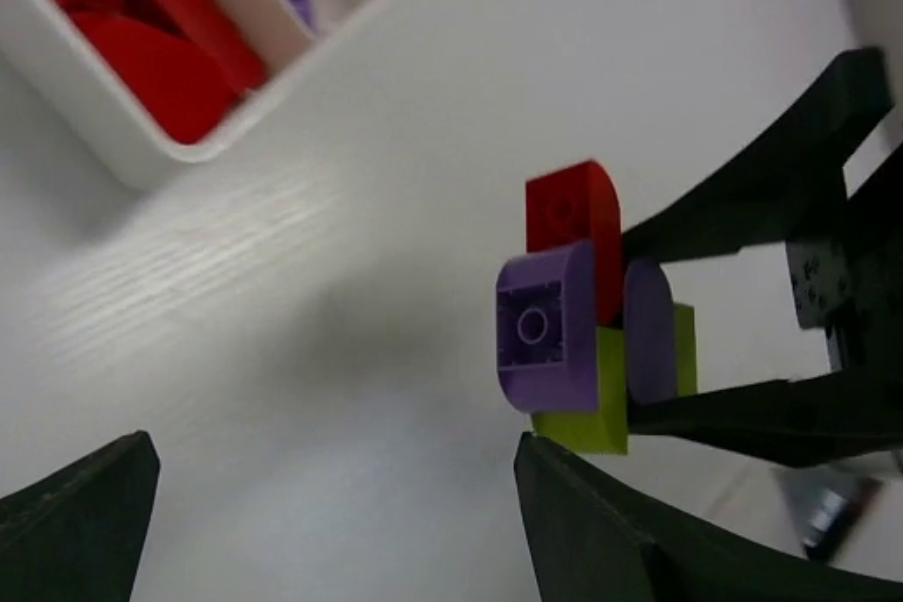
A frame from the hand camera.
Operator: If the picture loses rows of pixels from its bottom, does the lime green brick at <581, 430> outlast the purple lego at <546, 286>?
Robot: no
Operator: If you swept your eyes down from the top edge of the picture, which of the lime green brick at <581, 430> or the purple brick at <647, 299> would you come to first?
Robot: the purple brick
